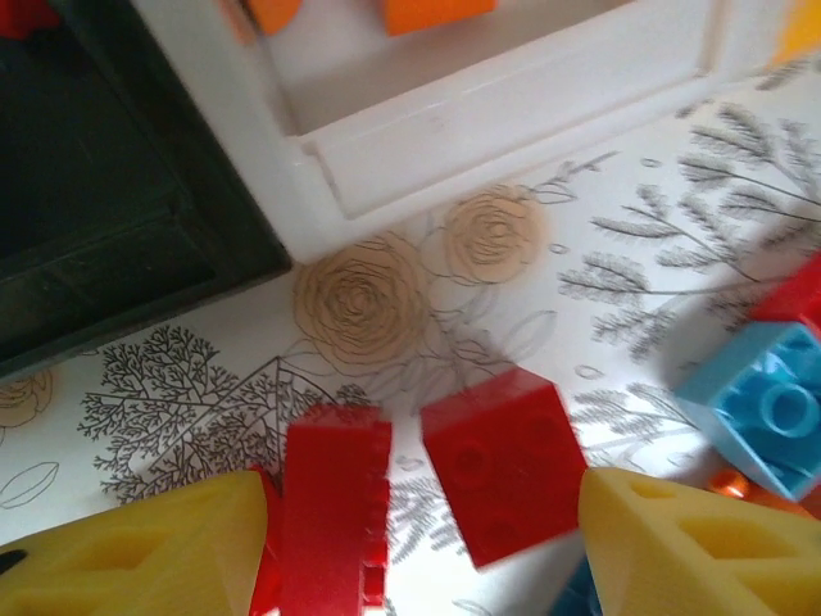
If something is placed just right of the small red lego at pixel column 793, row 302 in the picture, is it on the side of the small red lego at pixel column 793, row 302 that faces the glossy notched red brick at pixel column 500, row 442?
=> no
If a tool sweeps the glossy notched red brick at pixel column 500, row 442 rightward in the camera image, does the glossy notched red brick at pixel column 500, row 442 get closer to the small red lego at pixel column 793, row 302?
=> yes
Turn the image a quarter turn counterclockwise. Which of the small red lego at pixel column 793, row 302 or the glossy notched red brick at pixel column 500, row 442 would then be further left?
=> the small red lego
